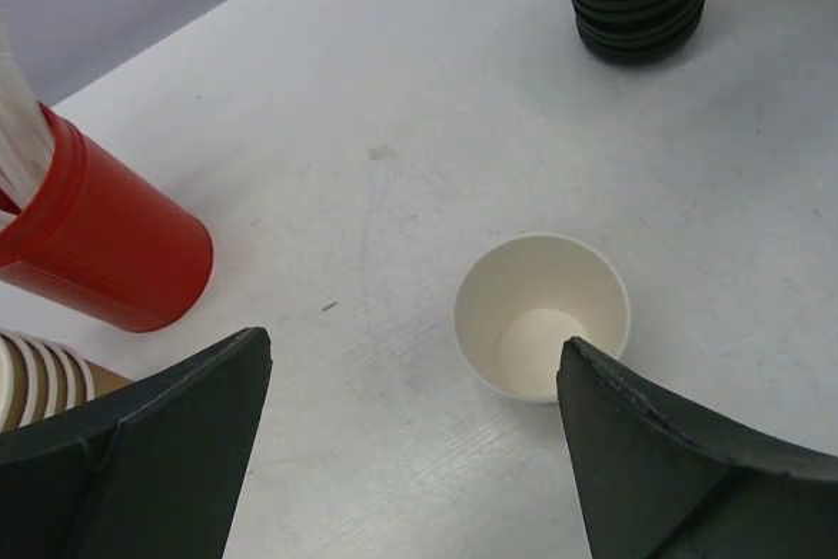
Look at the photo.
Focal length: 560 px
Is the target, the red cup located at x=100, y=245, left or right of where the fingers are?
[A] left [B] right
A

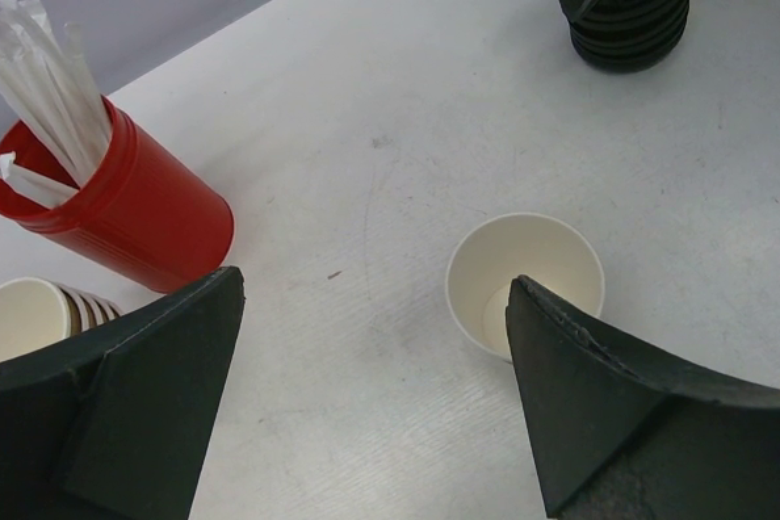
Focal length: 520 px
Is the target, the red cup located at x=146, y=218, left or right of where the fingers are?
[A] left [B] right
A

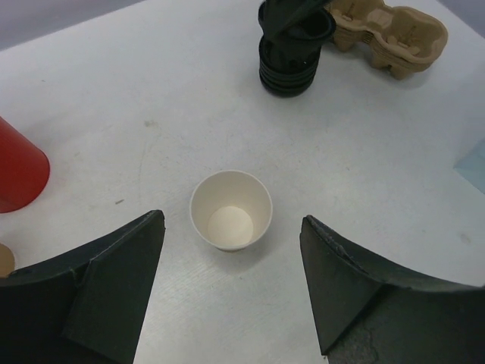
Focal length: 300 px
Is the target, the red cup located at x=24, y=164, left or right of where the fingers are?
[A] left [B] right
A

